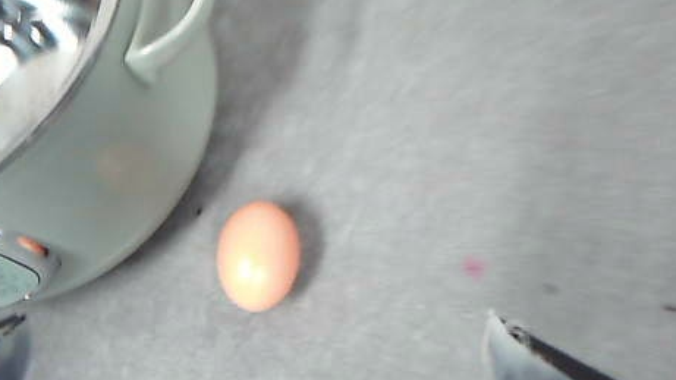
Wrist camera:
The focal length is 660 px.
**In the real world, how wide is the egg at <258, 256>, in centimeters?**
About 4.4 cm across.

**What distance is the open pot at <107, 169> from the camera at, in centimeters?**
I'd estimate 31.2 cm.

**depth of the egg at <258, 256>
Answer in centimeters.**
Estimated at 33.2 cm.

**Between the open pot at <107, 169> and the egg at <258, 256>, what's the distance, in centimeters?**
It's about 8.5 cm.

